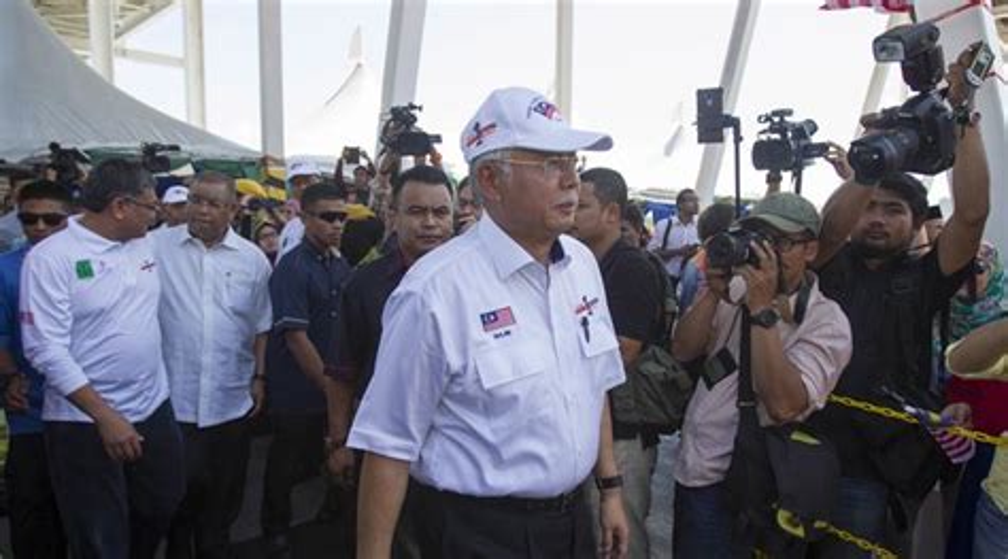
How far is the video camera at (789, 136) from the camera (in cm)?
324.0
